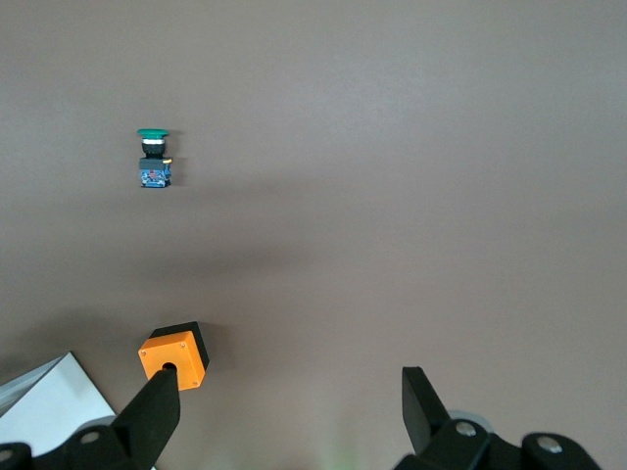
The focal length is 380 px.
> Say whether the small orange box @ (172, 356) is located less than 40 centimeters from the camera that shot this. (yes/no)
no
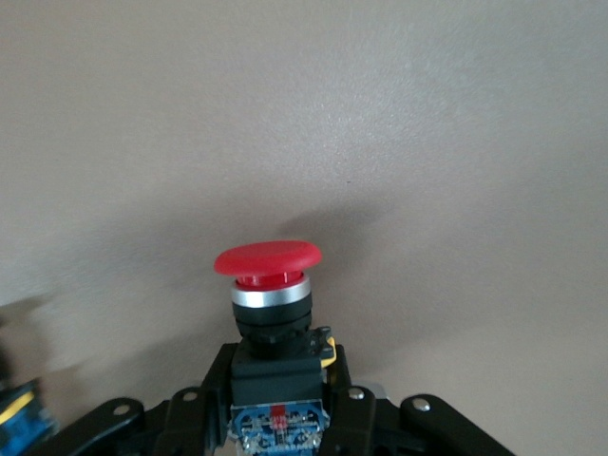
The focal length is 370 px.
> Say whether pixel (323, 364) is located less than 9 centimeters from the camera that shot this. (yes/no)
no
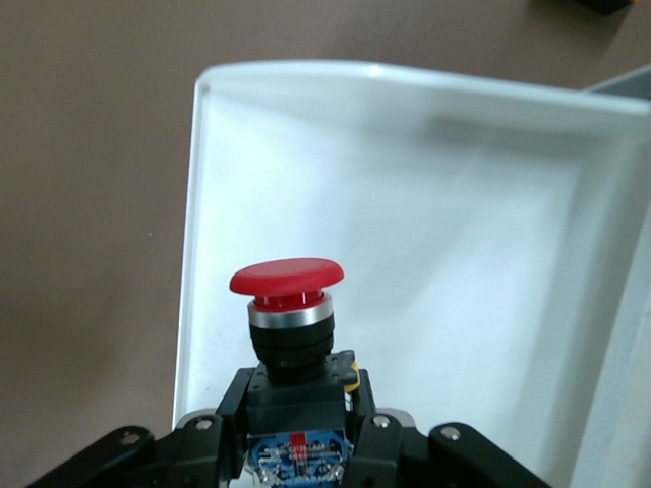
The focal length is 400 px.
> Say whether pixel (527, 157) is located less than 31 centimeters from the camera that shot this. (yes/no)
yes
